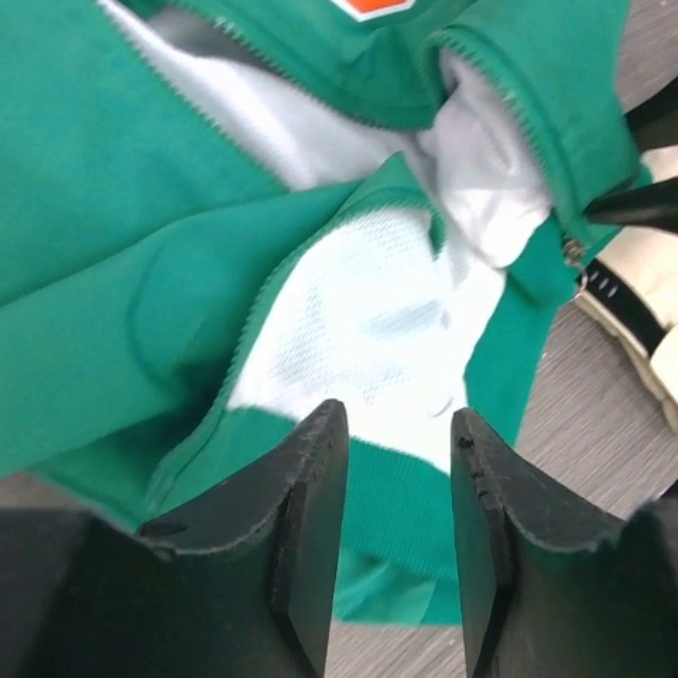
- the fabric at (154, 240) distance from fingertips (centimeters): 10.5
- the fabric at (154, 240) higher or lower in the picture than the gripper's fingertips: higher
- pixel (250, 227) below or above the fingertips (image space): above
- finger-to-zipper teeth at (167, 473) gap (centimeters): 8.8
